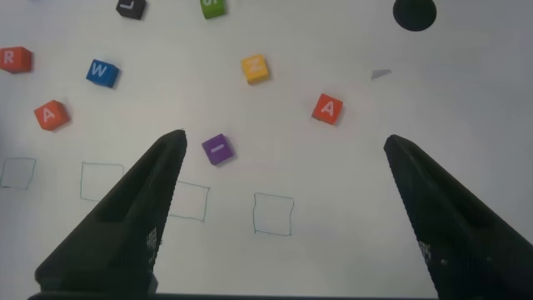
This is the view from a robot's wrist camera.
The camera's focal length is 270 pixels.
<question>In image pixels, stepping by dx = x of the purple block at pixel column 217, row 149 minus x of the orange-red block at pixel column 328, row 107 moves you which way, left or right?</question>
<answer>left</answer>
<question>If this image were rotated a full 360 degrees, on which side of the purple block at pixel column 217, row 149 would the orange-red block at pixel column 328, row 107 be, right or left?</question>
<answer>right</answer>
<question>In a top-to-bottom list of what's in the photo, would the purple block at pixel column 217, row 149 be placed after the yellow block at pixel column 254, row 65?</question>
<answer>yes</answer>
